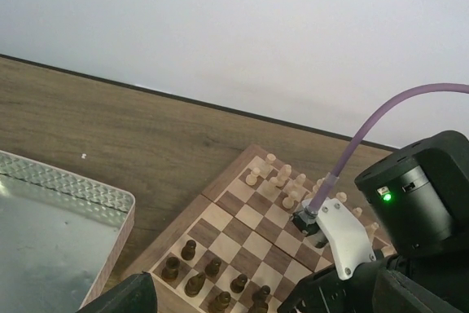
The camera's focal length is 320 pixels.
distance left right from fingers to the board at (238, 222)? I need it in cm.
left 3.4

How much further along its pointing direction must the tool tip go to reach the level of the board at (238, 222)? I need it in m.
0.275

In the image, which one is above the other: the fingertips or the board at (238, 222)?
the board at (238, 222)

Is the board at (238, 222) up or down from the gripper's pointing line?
down

